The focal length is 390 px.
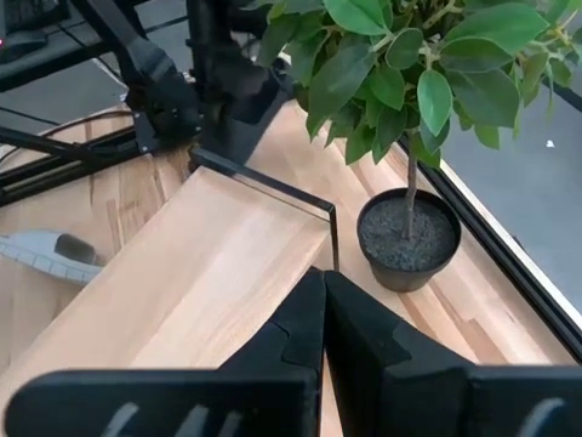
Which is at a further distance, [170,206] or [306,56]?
[170,206]

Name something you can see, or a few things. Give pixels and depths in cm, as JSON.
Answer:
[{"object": "slide", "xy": [154, 285], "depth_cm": 41.3}]

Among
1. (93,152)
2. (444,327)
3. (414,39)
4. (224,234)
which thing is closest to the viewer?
(414,39)

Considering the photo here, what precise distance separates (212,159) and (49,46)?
28.53 inches

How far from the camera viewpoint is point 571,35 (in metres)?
0.23

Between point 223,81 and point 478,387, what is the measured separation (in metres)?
0.55

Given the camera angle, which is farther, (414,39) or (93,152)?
(93,152)

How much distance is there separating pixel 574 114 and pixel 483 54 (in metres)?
2.25

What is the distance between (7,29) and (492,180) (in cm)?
185.3

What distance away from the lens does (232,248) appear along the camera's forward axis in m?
0.43

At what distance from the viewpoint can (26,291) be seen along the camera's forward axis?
0.60 meters

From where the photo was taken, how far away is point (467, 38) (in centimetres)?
19.0

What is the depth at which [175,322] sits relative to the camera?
386 millimetres

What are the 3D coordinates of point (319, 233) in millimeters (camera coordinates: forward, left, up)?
(424, -30, -16)

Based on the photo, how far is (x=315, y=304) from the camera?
82 millimetres

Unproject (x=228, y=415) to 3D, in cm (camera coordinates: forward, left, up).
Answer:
(3.6, 0.6, -1.8)

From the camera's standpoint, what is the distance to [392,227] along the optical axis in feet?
1.62

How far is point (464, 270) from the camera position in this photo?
1.763 ft
